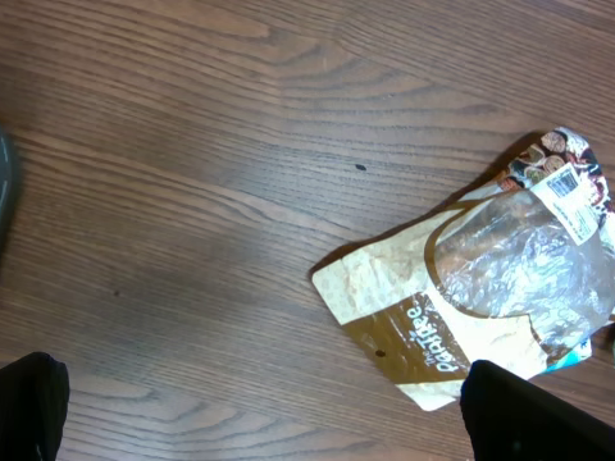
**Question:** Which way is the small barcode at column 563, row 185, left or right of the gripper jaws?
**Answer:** Right

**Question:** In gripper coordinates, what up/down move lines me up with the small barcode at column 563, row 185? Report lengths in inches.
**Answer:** Down by 0.9 inches

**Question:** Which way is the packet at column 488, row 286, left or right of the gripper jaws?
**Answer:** Right

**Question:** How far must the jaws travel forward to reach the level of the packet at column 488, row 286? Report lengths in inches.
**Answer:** 6.5 inches

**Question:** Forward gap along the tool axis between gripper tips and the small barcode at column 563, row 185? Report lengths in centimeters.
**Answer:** 20.0 centimeters

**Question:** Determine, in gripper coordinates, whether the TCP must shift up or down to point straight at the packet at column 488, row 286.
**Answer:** Down

